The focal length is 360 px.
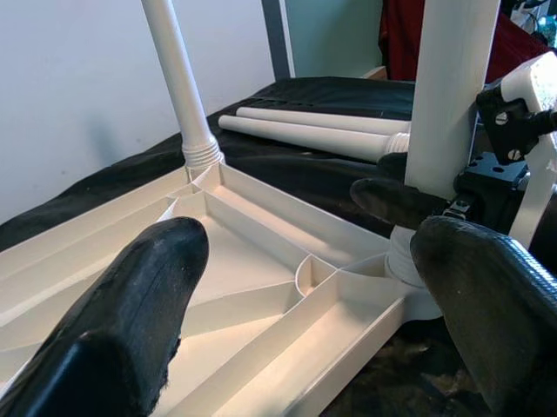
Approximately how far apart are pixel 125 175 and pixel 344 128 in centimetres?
31.6

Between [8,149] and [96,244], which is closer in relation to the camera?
[96,244]

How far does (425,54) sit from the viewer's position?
0.589 feet

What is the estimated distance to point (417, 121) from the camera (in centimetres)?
19.8

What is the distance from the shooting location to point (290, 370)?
219 mm

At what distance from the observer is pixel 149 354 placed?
0.218ft

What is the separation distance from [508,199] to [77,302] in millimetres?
190

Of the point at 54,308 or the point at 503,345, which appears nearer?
the point at 503,345

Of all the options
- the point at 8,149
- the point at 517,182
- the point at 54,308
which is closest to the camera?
the point at 517,182

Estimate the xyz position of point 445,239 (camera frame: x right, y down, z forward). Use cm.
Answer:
(4.0, 0.7, 8.6)

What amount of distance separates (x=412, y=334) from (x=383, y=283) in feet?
0.121

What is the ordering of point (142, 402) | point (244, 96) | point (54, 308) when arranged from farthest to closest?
1. point (244, 96)
2. point (54, 308)
3. point (142, 402)

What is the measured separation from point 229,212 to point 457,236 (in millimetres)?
282

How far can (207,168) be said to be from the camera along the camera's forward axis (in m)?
0.430

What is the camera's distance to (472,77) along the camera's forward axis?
17.3cm

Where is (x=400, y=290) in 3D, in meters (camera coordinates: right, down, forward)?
(0.077, 0.053, 0.231)

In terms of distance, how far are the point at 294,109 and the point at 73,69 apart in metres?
0.374

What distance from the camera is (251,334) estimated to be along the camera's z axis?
24.3 cm

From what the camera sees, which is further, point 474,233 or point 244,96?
point 244,96

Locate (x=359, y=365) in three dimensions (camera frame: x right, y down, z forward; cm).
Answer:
(4.5, 9.3, 21.1)

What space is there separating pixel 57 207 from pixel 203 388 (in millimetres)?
383

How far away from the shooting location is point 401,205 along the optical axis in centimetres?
21.1

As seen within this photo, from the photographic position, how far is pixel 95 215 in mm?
393
